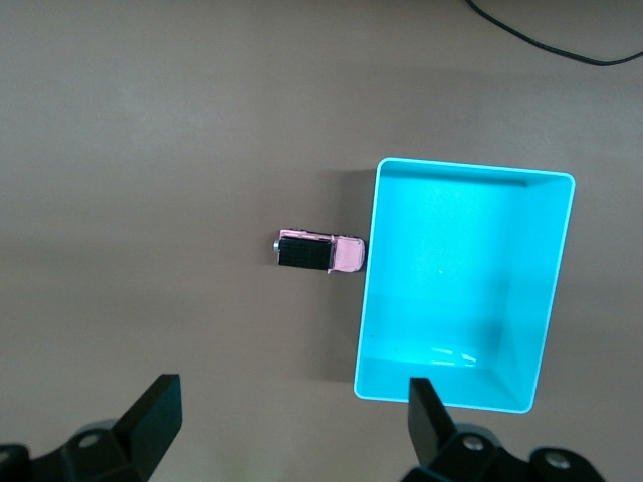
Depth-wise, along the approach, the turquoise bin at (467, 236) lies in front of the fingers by 15.4 in.
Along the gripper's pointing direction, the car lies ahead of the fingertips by 15.0 in.
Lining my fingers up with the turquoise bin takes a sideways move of 8.6 in right.
